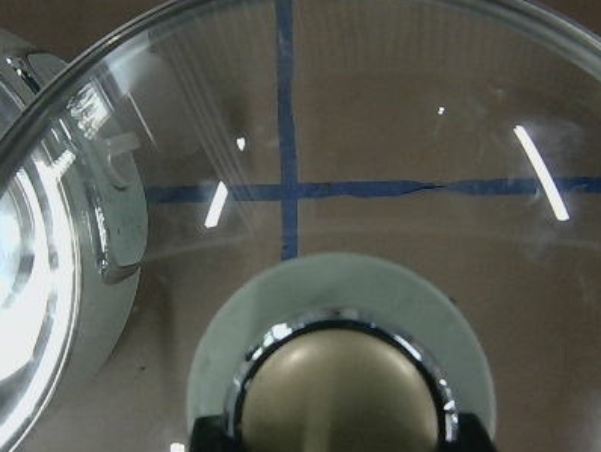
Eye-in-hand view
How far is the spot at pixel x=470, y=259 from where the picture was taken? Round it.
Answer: 17 inches.
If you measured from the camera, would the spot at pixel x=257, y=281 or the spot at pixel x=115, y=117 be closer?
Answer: The spot at pixel x=257, y=281.
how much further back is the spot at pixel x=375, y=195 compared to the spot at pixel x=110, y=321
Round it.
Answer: 3 inches.
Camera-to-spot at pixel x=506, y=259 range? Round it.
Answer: 17 inches.
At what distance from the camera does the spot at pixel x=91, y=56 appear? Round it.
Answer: 8 inches.
